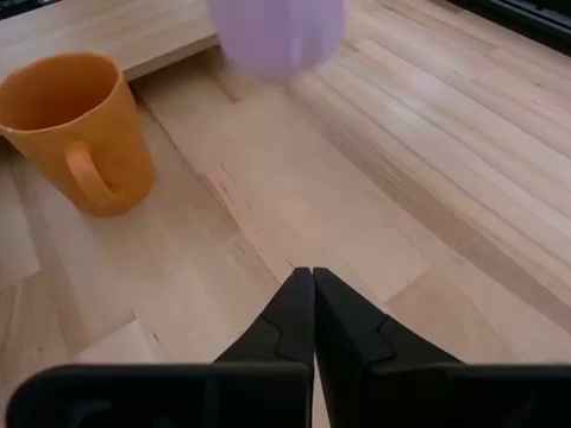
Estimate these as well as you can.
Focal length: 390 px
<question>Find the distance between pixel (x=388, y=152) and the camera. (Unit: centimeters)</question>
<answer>33.6 cm.</answer>
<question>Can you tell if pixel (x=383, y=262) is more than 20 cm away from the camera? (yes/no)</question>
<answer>Yes.</answer>
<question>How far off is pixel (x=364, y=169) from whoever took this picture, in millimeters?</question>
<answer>326 mm.</answer>
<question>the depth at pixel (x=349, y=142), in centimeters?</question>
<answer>34.6 cm.</answer>
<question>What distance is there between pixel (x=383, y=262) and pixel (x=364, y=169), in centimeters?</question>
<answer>8.9 cm.</answer>
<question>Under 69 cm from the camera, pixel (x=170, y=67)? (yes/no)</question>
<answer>Yes.</answer>
